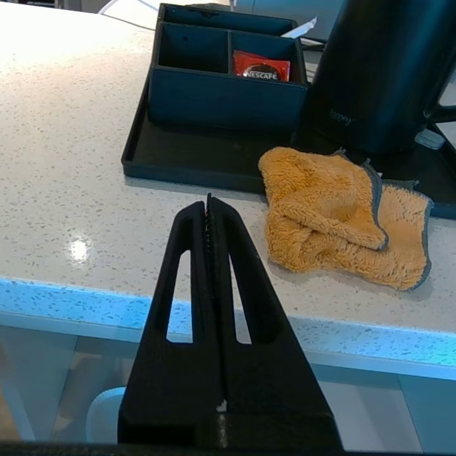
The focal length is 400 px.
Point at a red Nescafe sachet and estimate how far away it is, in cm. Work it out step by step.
Location: (257, 67)
Endpoints: (234, 62), (289, 70)
Size in the image = √((289 − 234)² + (70 − 62)²) = 56 px
True size ≈ 6.2 cm
Depth = focal length × true size / size in the image = 400 × 6.2 / 56 = 44.3 cm
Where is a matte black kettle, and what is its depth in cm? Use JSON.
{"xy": [398, 42], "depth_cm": 35.7}
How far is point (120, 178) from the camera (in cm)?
35.0
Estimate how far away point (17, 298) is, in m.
0.27
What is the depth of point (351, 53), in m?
0.39
